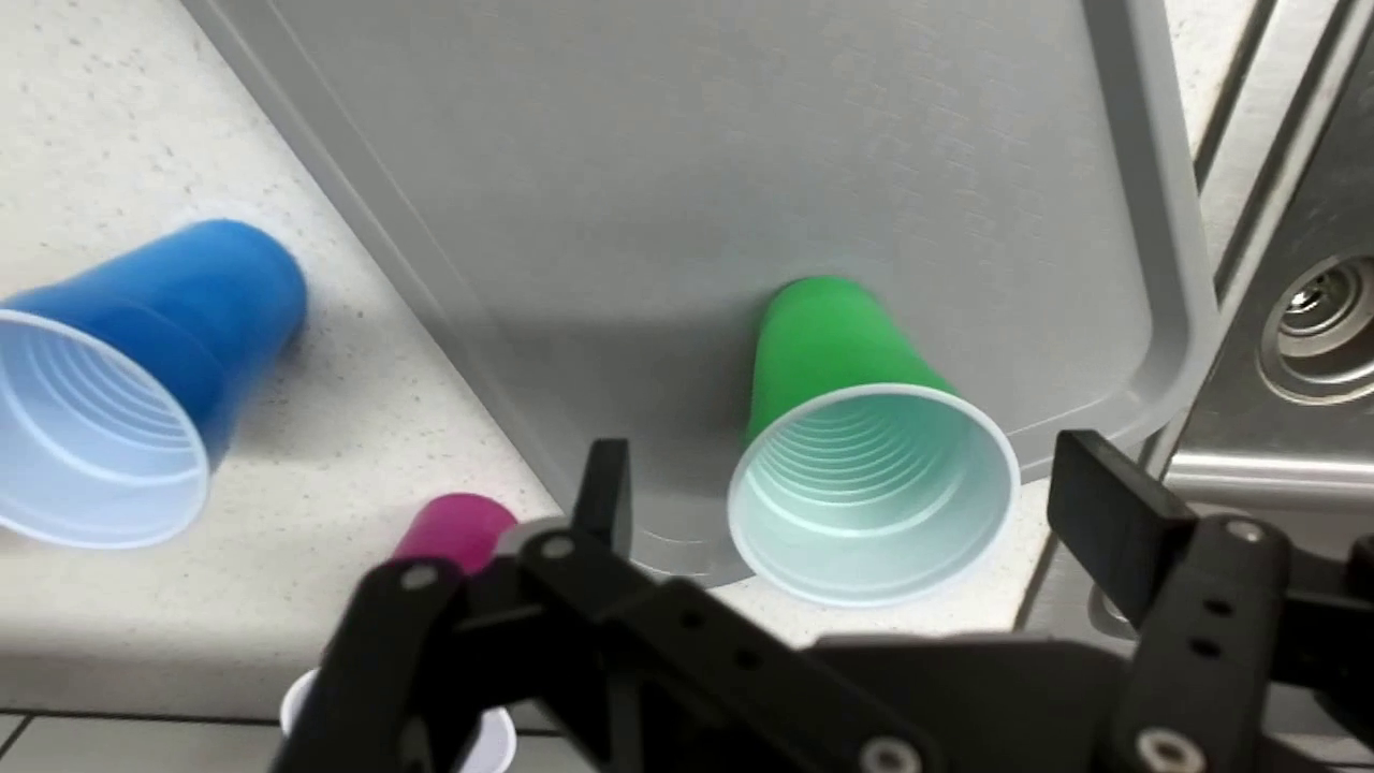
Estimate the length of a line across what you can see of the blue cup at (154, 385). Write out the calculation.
True size ≈ 11.3 cm
Edge pixels: (154, 242), (154, 544)
Size in pixels = 544 − 242 = 302 px
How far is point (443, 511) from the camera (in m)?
0.39
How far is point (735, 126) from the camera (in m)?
0.31
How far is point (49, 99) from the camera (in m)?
0.30
